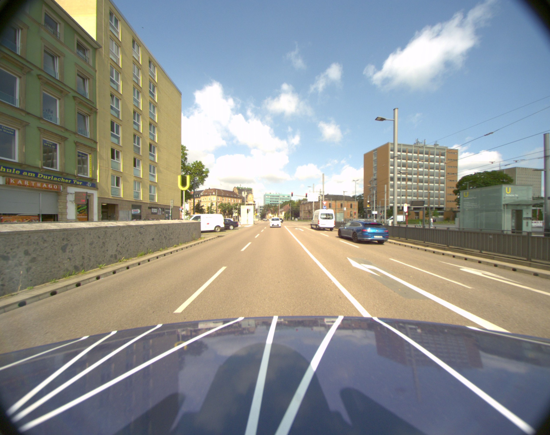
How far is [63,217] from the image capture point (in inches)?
590

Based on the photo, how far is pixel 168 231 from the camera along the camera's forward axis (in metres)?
9.35

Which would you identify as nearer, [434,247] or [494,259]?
[494,259]

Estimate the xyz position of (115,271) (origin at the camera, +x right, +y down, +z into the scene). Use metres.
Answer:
(-5.03, 1.60, 6.04)

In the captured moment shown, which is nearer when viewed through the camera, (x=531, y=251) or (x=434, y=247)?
(x=531, y=251)

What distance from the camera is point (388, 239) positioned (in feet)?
29.5

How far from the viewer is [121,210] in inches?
803

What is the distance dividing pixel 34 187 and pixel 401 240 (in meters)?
22.6

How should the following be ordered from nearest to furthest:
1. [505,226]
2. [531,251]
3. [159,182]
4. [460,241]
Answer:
[531,251] → [460,241] → [505,226] → [159,182]

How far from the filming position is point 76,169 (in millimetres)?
17090

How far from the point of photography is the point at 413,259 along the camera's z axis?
8232 millimetres

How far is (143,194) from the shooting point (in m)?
23.8

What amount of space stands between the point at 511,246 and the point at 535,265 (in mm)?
720

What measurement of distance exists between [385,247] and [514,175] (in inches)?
4036

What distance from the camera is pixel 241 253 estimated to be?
8.98 metres

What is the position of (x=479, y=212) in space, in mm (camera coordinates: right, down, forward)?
(18843, -623, 17905)

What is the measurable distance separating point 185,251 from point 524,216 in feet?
80.2

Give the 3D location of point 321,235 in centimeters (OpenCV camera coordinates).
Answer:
(429, 147, 1831)

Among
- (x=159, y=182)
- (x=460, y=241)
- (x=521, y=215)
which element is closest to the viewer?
(x=460, y=241)

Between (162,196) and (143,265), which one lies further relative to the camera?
(162,196)

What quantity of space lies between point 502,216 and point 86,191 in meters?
35.5

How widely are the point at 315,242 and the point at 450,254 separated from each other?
6.62 m

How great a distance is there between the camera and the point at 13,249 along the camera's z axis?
388 cm
